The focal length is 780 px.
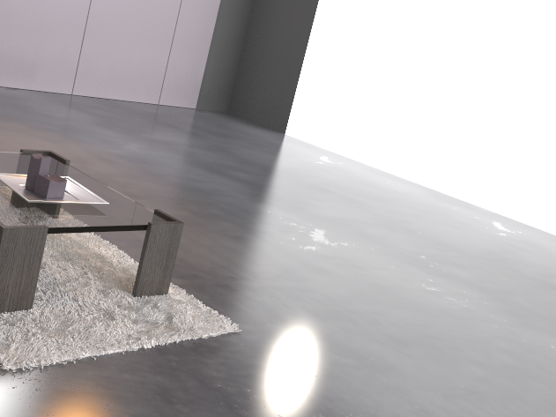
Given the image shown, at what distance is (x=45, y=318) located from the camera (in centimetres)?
235

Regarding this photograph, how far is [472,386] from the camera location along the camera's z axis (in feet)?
9.02

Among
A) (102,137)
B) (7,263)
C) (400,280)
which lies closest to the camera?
(7,263)

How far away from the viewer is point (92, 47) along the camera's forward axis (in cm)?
679

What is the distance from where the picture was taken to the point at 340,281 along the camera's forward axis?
3.52 m

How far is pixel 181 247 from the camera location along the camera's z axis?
3408 millimetres

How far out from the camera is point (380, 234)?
4605 millimetres

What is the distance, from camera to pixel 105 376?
214cm

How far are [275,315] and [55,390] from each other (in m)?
1.07

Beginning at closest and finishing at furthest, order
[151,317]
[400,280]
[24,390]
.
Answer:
[24,390] → [151,317] → [400,280]

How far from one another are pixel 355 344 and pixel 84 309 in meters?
0.97

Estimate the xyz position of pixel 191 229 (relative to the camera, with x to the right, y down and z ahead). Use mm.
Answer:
(-411, 99, 3710)

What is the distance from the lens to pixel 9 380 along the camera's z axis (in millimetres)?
1995

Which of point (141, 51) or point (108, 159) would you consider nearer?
point (108, 159)

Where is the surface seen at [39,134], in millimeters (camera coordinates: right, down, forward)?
(-1524, -471, 4899)

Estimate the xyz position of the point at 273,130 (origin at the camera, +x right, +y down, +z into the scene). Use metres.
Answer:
(-0.05, -0.79, 7.86)

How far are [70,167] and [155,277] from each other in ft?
2.36

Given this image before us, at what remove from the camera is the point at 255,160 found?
591cm

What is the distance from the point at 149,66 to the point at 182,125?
3.21 feet

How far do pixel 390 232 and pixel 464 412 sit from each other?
2239 mm

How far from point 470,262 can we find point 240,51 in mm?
4407

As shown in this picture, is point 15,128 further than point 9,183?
Yes

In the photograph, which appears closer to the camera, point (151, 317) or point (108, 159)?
point (151, 317)
